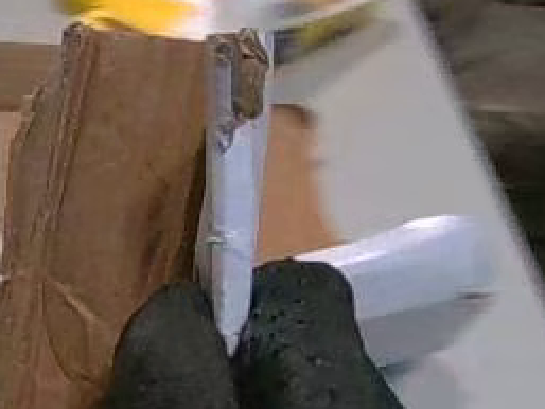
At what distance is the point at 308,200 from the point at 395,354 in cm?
13.2

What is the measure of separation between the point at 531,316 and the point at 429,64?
0.690 feet

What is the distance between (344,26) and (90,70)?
0.407 meters

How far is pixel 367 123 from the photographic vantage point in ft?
1.376

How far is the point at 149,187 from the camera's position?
0.107m

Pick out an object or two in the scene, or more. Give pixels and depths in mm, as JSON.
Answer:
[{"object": "upright cardboard scrap", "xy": [104, 291], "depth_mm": 104}]

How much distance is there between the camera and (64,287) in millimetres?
104

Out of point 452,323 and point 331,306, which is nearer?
point 331,306

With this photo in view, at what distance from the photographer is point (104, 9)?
0.400m

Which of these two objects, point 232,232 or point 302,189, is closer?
point 232,232

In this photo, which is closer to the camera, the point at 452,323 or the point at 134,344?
the point at 134,344

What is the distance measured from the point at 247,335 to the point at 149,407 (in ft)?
0.067

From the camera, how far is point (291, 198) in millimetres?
348

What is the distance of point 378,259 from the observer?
0.197m

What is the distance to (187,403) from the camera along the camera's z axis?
0.225 ft

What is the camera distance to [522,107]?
40.23 inches

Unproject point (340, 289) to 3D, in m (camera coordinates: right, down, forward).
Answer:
(0.007, 0.010, 0.099)

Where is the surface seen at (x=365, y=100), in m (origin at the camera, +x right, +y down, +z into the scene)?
(0.045, -0.051, 0.440)
